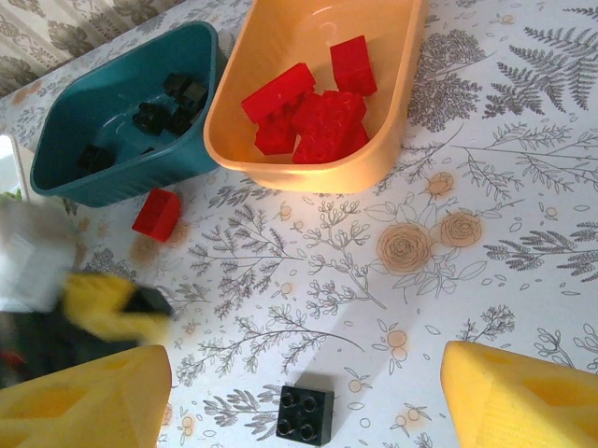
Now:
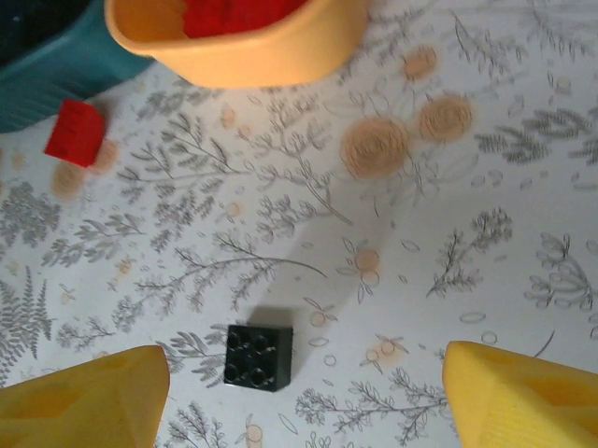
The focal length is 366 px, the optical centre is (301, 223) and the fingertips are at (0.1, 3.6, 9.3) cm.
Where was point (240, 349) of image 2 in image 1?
[292, 407]
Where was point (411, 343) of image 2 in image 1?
[433, 412]
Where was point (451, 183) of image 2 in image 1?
[466, 281]
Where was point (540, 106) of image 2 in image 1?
[534, 227]
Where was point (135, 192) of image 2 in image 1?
[203, 266]
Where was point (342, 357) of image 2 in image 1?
[375, 420]
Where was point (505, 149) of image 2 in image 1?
[507, 258]
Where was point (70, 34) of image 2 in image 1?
[174, 146]
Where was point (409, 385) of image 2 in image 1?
out of view
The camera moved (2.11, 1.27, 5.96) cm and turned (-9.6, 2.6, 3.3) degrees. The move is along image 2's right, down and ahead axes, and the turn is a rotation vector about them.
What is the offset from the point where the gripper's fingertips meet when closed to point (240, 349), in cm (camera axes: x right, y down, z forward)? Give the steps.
In image 1: (292, 407)
Lens distortion: small
Without the rotation = (292, 407) rotated by (9.6, -2.6, -3.3) degrees = (285, 336)
Disparity in x = 285 - 240 = 45 px
Pixels from centre = 285 - 301 = -16 px
Depth = (focal length · move right - pixels from centre · move ahead) / disparity = (366 · 2.11 - (-16) · 5.96) / 45 = (772.26 - (-95.36)) / 45 = 867.62 / 45 = 19.3 cm
Right of the camera = (x - centre x) · depth / focal length = (240 - 301) · 19.3 / 366 = -3.2 cm
Down from the camera = (y - centre y) · depth / focal length = (349 - 223) · 19.3 / 366 = 6.6 cm
Offset = (right, down, depth) - fingertips = (-3.2, 6.6, 19.3) - (0.1, 3.6, 9.3) = (-3.3, 3.0, 10.0) cm
Is that point where the fingertips would close? no
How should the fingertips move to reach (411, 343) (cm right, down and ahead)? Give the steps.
In image 1: (433, 412)
Lens distortion: small, but the parallax is too slight for a reliable depth
Estimated depth ≈ 18.2 cm
Right of the camera = (x - centre x) · depth / focal length = (411 - 301) · 18.2 / 366 = 5.5 cm
Down from the camera = (y - centre y) · depth / focal length = (343 - 223) · 18.2 / 366 = 6.0 cm
Offset = (right, down, depth) - fingertips = (5.5, 6.0, 18.2) - (0.1, 3.6, 9.3) = (5.4, 2.4, 8.9) cm
Is that point where the fingertips would close? no
